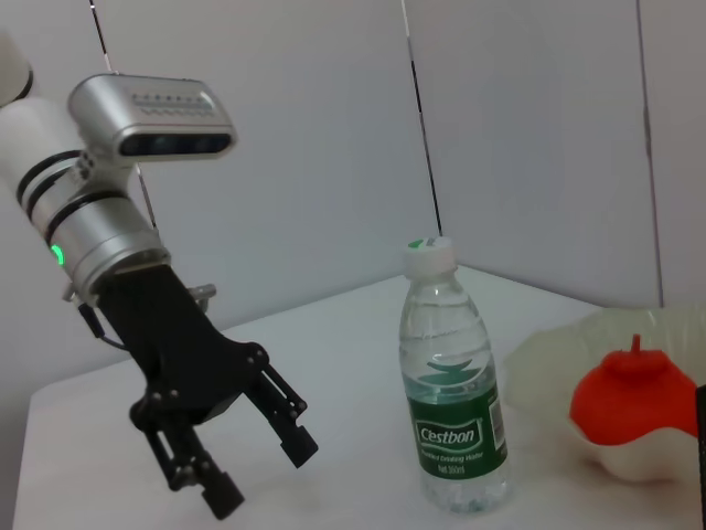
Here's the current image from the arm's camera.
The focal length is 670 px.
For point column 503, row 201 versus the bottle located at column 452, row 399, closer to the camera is the bottle located at column 452, row 399.
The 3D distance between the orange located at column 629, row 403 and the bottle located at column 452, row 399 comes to 11.9 cm.
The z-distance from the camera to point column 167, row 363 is 38.0 cm.
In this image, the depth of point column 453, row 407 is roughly 41.7 cm.
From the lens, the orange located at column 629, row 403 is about 43.7 cm away.
